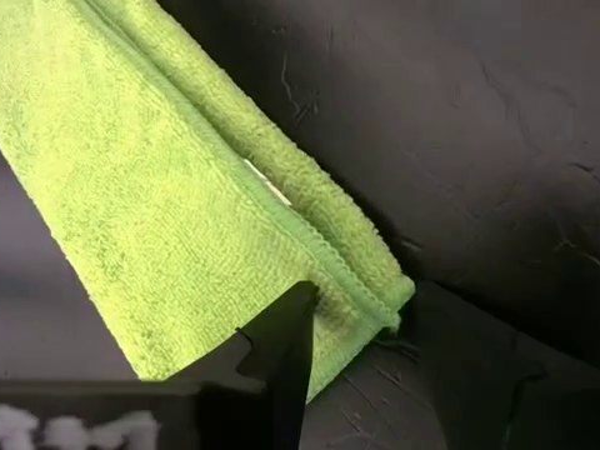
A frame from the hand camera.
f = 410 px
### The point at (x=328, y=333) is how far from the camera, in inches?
4.2

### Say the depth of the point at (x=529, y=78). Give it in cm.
9.7

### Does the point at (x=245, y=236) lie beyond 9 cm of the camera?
Yep.

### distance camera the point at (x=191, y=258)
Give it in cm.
13.1

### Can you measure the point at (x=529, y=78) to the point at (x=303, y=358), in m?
0.086

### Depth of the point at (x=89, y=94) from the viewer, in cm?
16.0

